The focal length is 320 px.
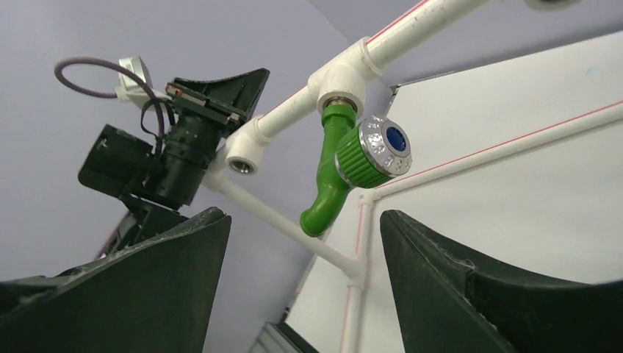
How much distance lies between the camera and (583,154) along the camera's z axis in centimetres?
44.8

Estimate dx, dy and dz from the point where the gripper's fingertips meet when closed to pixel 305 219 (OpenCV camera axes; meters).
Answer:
(0.000, 0.012, 0.064)

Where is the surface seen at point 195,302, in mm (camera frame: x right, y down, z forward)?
(-39, 43, 107)

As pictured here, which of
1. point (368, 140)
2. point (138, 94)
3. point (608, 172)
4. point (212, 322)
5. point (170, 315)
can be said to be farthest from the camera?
point (212, 322)

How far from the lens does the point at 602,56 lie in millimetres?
503

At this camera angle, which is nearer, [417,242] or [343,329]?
[417,242]

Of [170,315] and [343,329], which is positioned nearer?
[170,315]

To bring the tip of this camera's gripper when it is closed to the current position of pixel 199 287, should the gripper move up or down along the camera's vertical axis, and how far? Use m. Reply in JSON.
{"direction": "down", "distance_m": 0.021}

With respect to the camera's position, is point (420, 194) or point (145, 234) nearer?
point (145, 234)

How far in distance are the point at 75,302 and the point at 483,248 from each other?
539mm

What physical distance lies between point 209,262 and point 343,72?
18.0cm

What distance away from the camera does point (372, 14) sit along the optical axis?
0.734 m

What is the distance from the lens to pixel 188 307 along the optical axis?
0.101 metres

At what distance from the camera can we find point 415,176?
25.10 inches

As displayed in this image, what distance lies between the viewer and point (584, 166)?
43.9 cm

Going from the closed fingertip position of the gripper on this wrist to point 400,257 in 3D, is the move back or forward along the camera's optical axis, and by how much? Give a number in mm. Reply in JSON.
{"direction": "back", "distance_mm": 29}

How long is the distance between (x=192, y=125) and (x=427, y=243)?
1.105ft

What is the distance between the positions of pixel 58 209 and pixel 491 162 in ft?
2.481

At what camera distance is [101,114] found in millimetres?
571

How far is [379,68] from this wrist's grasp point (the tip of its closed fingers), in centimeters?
15.3

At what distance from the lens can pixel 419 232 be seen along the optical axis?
0.111 meters

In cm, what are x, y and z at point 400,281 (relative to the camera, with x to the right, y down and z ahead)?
(3.5, 4.0, 11.9)

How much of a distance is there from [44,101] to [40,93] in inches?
0.51

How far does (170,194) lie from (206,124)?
92 mm

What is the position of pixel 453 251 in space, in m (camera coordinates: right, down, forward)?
(0.043, 0.022, 0.093)

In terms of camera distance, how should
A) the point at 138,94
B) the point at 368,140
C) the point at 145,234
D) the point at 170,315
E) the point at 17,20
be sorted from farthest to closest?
the point at 17,20 → the point at 138,94 → the point at 145,234 → the point at 368,140 → the point at 170,315

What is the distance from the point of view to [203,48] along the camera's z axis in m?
0.662
